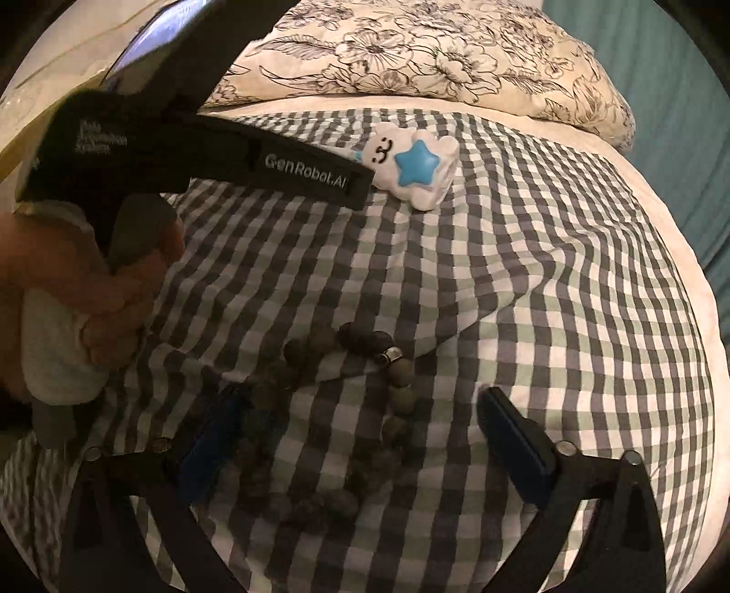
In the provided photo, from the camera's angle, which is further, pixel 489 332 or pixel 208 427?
pixel 489 332

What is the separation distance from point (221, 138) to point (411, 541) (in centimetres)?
14.5

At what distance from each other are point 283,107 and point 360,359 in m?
0.37

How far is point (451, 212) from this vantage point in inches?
6.57

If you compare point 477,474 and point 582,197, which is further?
point 582,197

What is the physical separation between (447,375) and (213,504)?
11.1 centimetres

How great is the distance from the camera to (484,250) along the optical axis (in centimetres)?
15.1

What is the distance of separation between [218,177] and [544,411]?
0.487ft

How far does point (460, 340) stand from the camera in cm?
11.8

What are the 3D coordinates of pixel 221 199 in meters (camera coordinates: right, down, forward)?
(-0.111, -0.082, 0.186)

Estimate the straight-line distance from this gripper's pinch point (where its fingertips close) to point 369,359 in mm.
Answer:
20

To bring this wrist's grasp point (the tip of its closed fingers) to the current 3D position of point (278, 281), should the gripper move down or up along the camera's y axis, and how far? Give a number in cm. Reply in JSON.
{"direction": "up", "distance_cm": 5.0}

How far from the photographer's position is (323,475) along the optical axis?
91mm

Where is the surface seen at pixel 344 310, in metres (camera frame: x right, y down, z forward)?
(-0.009, 0.002, 0.128)

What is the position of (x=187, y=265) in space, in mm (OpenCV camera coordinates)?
(-110, -26, 149)

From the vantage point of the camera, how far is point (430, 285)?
13.7 centimetres

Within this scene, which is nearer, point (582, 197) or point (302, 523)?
point (302, 523)

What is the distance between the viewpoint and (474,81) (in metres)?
0.28

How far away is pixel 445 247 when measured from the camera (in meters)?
0.15

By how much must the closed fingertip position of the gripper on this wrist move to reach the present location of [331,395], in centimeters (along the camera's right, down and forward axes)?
(-1.4, -0.1, -2.2)

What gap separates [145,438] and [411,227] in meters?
0.18

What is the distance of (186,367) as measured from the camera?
0.362ft

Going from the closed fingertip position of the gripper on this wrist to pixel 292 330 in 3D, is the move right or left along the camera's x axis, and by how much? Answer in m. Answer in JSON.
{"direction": "left", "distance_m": 0.033}

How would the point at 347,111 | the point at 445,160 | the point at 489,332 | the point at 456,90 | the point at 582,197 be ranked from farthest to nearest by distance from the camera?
1. the point at 456,90
2. the point at 347,111
3. the point at 582,197
4. the point at 445,160
5. the point at 489,332

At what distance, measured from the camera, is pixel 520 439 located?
72 mm

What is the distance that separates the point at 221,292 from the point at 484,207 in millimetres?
170

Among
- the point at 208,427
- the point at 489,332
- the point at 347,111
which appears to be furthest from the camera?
the point at 347,111
